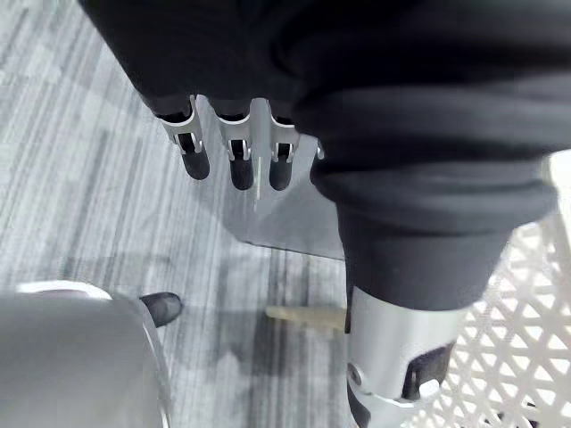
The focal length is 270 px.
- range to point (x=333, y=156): 63mm
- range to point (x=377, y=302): 83mm
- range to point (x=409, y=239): 65mm
